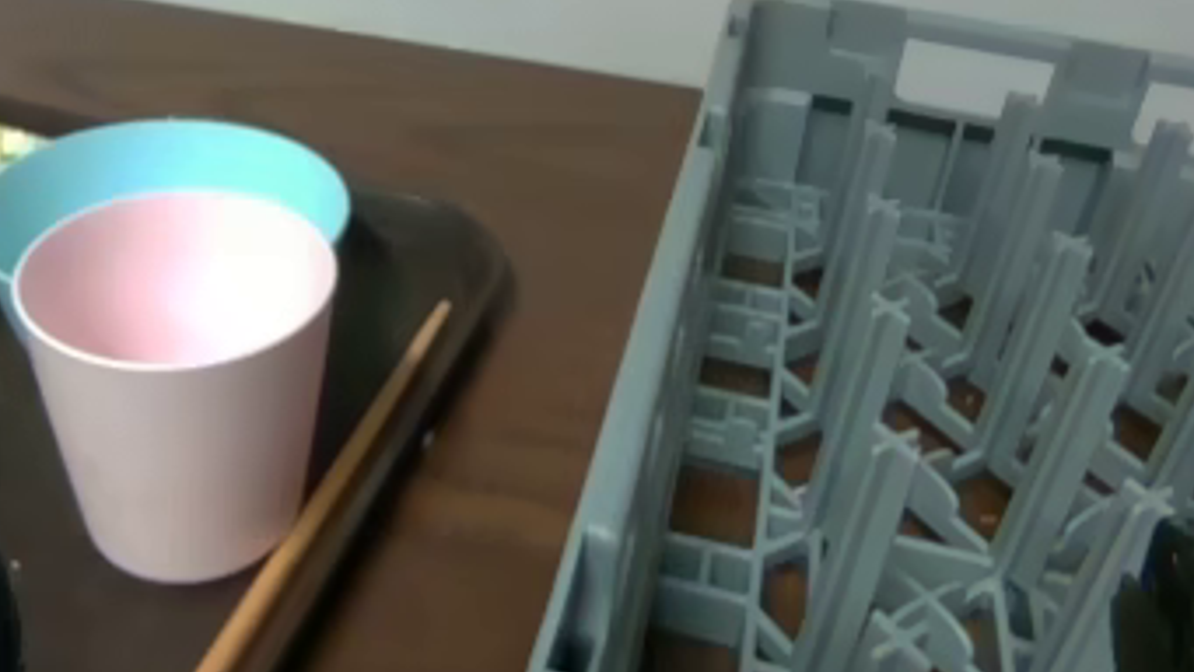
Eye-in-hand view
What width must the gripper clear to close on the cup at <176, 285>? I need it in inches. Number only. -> 2.4
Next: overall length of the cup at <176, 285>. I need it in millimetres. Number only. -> 99
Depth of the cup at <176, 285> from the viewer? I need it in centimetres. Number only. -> 30.5
